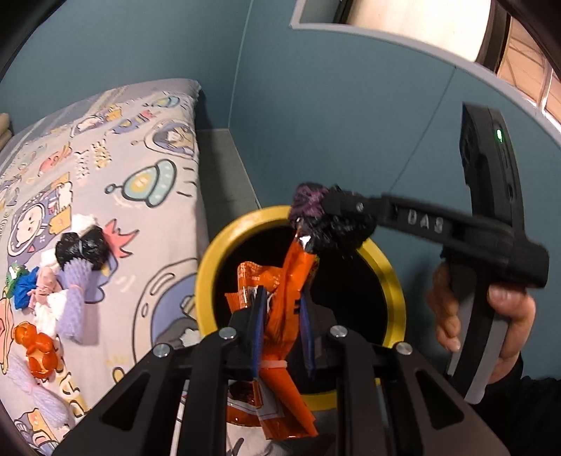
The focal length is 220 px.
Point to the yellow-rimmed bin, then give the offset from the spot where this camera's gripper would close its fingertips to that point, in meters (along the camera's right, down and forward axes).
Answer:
[387,281], offset (0.155, 0.027, 0.151)

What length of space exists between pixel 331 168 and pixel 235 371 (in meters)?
0.543

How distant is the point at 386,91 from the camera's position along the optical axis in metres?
0.313

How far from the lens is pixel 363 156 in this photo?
421 mm

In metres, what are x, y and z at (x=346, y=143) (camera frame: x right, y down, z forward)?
(0.156, -0.225, 0.461)

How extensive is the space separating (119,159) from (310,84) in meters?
0.580

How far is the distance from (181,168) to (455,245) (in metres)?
0.516

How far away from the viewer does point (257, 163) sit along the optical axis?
104.2 centimetres

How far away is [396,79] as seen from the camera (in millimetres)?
281

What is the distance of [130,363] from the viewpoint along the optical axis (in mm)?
187

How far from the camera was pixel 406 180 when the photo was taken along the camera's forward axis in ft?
1.095

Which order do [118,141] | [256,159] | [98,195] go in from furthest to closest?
1. [256,159]
2. [118,141]
3. [98,195]

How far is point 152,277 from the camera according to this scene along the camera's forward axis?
0.885 feet

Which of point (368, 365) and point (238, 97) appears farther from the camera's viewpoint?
point (238, 97)

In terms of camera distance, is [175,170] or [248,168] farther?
[248,168]

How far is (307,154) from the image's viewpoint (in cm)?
62.4

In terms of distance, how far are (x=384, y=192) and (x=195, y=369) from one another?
1.406 feet

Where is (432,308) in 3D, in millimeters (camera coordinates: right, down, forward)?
(126, 58, 140)

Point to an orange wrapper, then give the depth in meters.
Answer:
(281, 309), 0.101 meters
